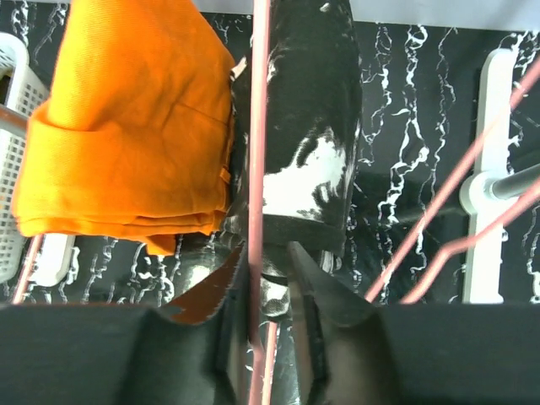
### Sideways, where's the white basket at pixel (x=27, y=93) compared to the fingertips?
Left by 30.6 cm

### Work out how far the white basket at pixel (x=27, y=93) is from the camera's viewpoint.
41.0 cm

